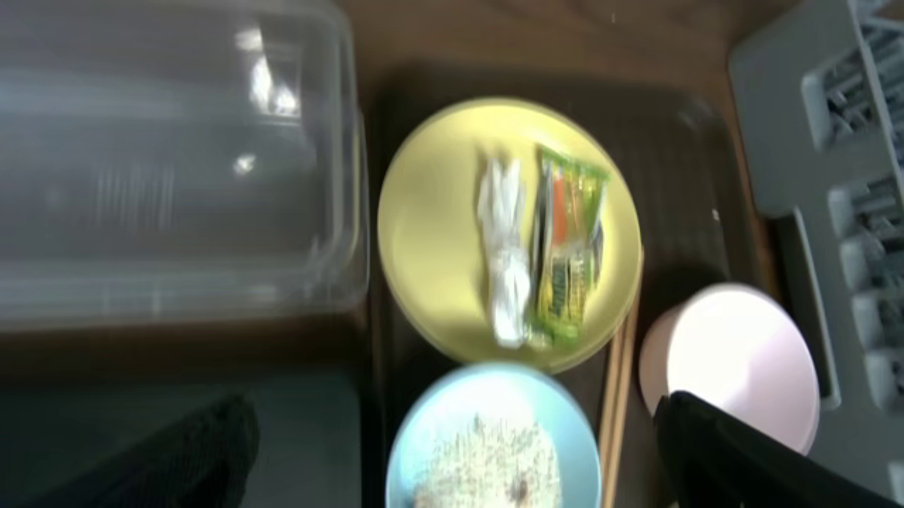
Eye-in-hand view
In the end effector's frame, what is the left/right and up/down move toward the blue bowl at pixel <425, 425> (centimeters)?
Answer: Shift 1.7 cm to the left and 13.5 cm down.
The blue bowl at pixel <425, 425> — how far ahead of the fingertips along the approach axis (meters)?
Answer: 0.126 m more.
